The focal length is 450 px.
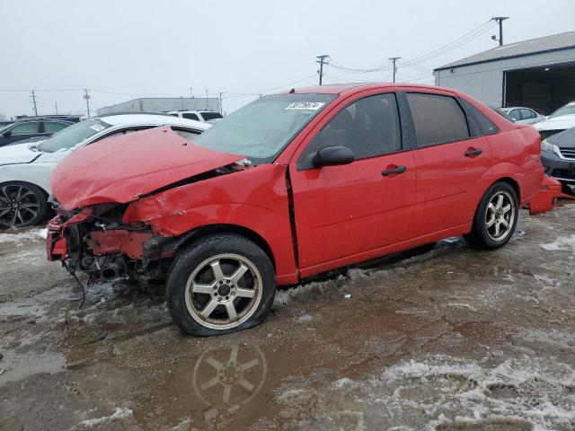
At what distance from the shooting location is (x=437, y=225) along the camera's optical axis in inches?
162

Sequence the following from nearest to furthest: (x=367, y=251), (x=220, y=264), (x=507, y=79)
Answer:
(x=220, y=264) → (x=367, y=251) → (x=507, y=79)

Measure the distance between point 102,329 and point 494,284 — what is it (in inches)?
128

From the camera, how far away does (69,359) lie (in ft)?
9.65

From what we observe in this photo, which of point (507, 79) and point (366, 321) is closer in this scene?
point (366, 321)

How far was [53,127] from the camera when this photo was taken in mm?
13703

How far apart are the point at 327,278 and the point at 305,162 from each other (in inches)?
50.8

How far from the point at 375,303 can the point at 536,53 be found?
27465mm

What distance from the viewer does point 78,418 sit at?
2371mm

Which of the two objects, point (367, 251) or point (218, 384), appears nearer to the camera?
point (218, 384)

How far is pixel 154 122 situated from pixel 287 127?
375 centimetres

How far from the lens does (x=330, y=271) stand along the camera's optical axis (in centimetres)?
429

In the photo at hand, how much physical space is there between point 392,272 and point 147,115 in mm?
4762

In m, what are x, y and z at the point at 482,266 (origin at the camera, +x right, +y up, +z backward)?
(1.89, -0.49, -4.38)

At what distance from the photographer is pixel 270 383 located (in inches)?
104

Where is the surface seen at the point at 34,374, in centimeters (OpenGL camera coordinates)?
(-157, -99, -279)

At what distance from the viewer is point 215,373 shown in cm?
274

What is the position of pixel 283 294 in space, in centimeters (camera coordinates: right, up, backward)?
(-3, -66, -381)

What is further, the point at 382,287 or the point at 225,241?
the point at 382,287

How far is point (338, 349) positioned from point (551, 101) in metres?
39.7

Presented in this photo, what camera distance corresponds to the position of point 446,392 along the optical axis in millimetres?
2498

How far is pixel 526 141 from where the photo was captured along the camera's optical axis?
4.68 m

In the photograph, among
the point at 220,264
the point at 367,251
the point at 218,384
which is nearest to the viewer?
the point at 218,384
